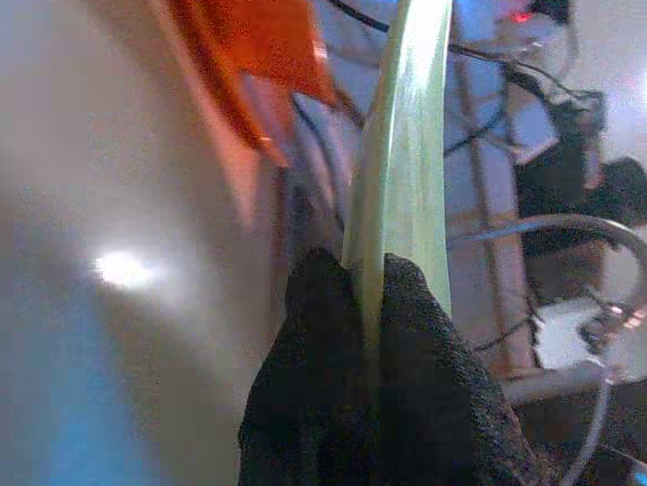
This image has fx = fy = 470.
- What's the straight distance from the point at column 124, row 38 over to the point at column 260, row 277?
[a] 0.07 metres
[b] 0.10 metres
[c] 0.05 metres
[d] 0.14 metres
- d
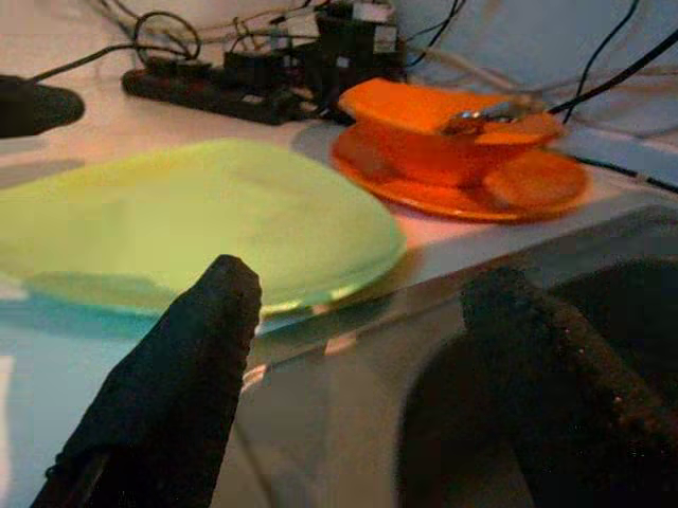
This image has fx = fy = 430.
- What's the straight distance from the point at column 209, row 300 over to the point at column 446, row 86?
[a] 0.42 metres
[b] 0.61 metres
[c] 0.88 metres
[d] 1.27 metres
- b
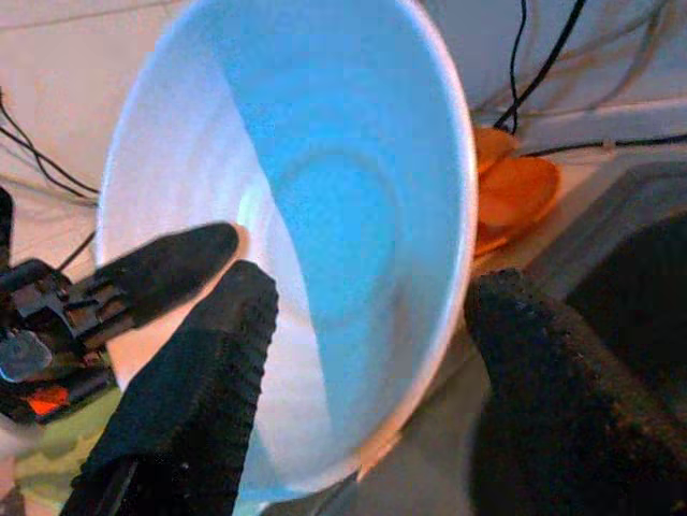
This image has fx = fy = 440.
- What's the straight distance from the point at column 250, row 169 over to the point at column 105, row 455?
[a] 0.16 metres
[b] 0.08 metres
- a
